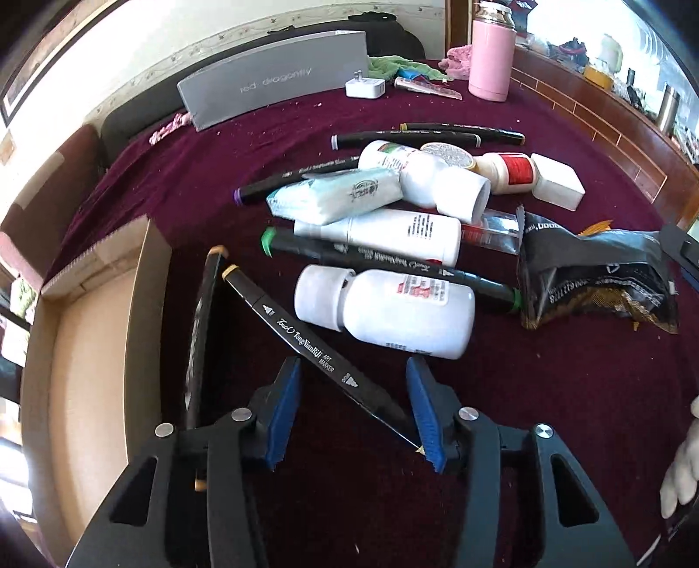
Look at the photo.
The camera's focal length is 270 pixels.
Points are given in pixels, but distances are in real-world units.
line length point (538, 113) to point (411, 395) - 472 mm
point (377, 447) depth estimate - 107 mm
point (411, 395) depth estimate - 100 mm
